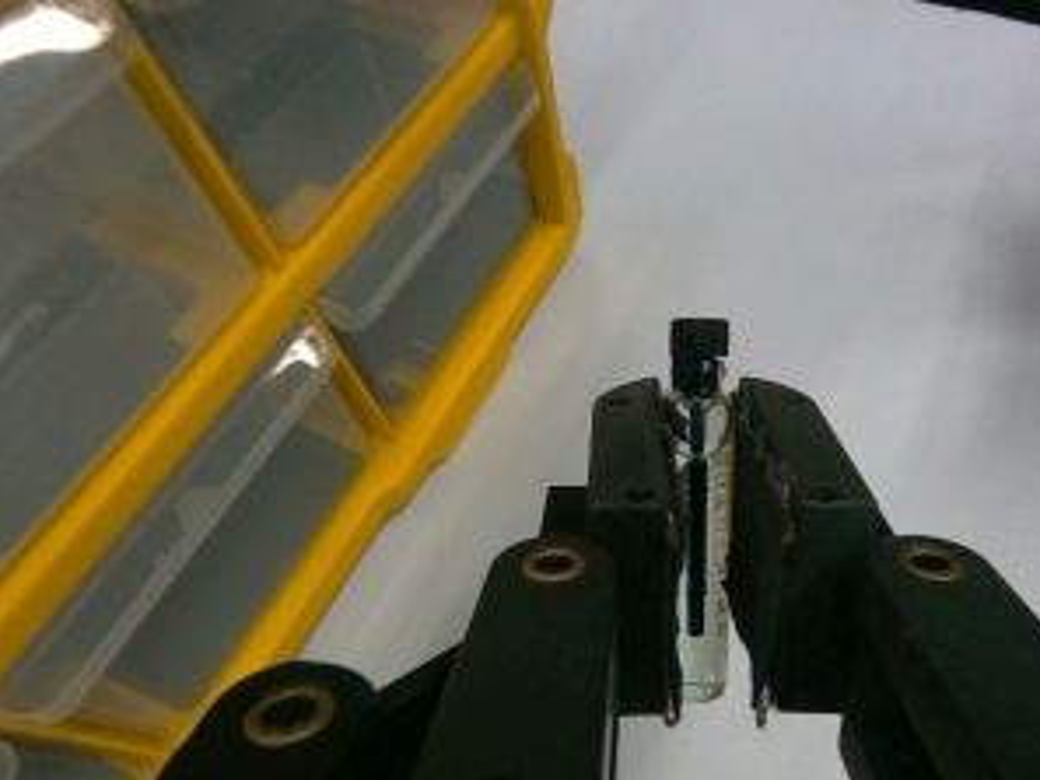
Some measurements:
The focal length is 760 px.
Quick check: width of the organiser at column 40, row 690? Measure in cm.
Somewhere near 1.6 cm.
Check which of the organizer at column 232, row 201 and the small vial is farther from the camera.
The organizer is more distant.
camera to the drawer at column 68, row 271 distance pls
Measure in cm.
It's 15.1 cm away.
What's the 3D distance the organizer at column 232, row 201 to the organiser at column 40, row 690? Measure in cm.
Best guess: 11.9 cm.
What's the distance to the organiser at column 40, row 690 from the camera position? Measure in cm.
Roughly 16.9 cm from the viewpoint.
